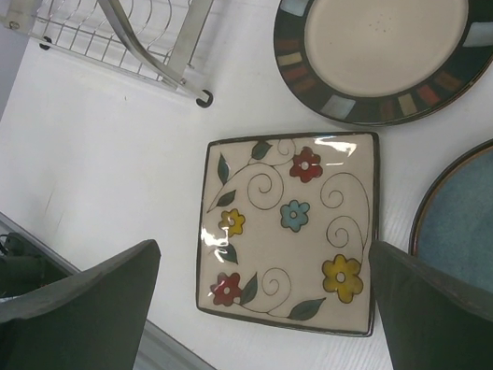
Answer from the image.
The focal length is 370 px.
Input: Could you work out how far sideways the hand must move to line up with the square flowered plate at pixel 288,203?
Output: right: 2.9 cm
Input: From the tips of the fingers, how far forward along the approach axis is the square flowered plate at pixel 288,203?
Output: 18.9 cm
Input: Distance, please: fingertips to the round plate at pixel 372,50.
Output: 30.8 cm
Input: Still short of the rack at pixel 120,21 after the jaws advance 60 cm straight ahead?
Output: no
